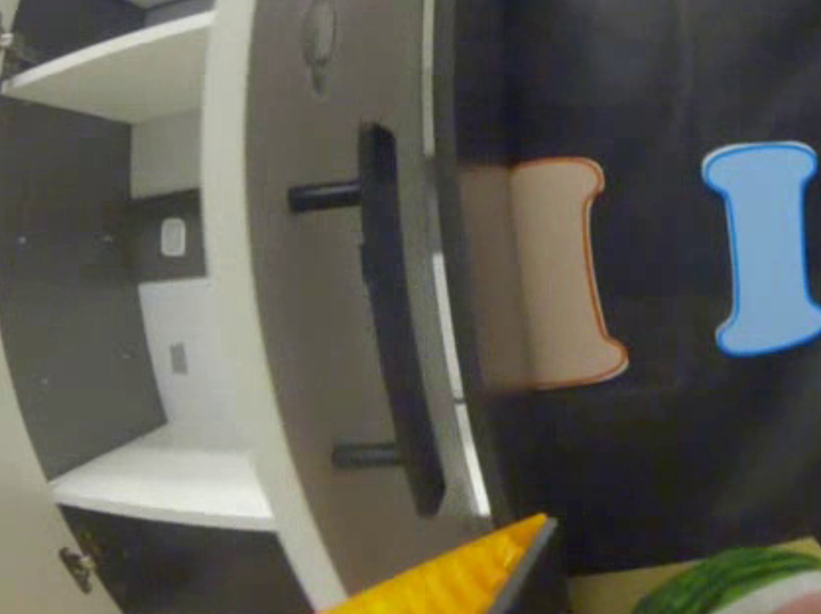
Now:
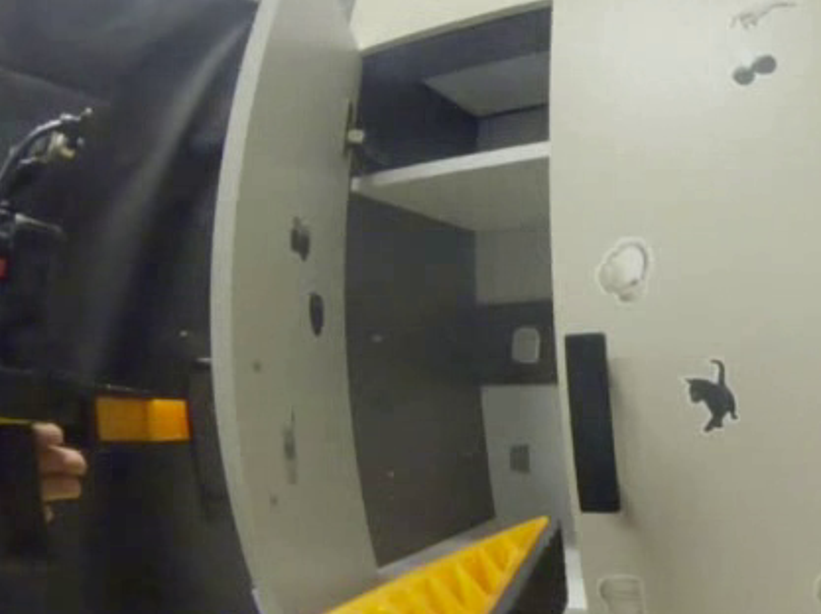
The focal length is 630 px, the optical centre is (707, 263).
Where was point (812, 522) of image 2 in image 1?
hidden
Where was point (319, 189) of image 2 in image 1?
out of view
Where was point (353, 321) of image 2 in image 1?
out of view
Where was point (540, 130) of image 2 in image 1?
[200, 18]
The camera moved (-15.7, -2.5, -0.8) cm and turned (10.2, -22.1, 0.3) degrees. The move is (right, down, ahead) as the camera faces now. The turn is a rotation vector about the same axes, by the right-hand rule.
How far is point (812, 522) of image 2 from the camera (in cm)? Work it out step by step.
Match in image 1: hidden, so can't triangulate
Depth ≈ 41.6 cm
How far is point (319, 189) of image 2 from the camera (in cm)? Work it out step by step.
Match in image 1: out of view, so can't triangulate
Depth ≈ 47.4 cm
